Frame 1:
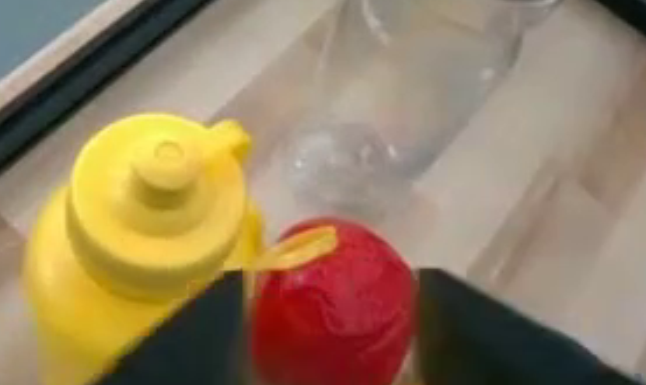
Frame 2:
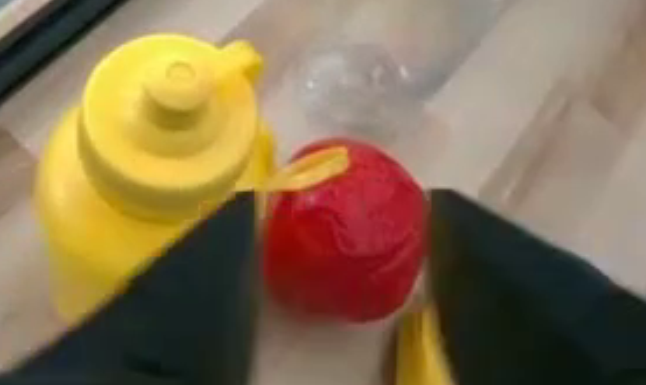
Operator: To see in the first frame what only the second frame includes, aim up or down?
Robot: down
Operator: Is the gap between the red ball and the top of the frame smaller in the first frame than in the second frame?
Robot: no
